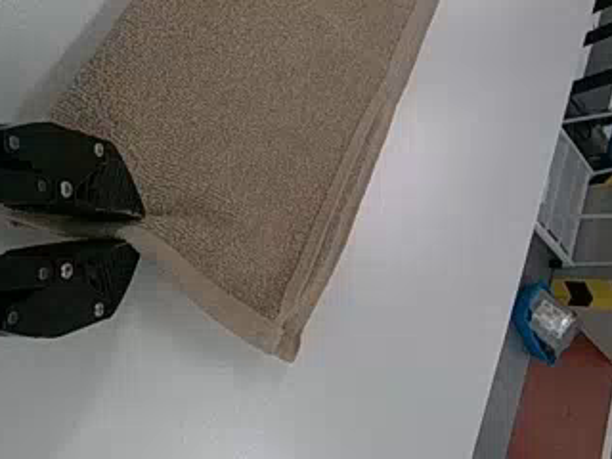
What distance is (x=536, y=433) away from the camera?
76.18 inches

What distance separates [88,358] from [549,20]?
1.746 ft

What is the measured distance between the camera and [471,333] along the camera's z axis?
343 mm

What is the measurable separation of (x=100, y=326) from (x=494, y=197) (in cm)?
32.9

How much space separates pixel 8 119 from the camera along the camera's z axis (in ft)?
0.558

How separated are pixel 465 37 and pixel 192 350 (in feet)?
1.120

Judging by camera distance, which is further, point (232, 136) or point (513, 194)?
point (513, 194)

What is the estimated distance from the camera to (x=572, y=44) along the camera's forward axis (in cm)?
47.9

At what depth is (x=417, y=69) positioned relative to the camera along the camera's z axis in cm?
32.9

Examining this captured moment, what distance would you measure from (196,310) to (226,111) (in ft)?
0.363

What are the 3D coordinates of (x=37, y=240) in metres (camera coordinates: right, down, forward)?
(-0.120, 0.005, 0.177)

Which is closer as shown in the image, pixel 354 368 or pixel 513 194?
pixel 354 368

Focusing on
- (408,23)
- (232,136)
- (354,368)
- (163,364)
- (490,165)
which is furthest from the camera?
(490,165)

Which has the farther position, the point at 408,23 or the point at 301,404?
the point at 408,23

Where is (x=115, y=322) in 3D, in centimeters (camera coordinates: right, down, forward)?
(-9.1, 4.4, 19.2)

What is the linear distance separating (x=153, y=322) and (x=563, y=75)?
48.6 cm

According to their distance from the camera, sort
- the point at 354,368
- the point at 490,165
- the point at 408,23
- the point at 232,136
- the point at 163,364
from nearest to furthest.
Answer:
the point at 163,364 → the point at 232,136 → the point at 354,368 → the point at 408,23 → the point at 490,165

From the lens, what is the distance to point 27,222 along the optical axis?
167 millimetres

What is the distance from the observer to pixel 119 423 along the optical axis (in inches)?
7.47

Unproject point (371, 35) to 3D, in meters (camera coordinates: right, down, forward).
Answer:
(0.046, -0.138, 0.297)

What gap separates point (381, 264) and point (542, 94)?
284 millimetres

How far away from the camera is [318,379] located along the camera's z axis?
256 millimetres

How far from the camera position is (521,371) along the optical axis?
6.219 feet
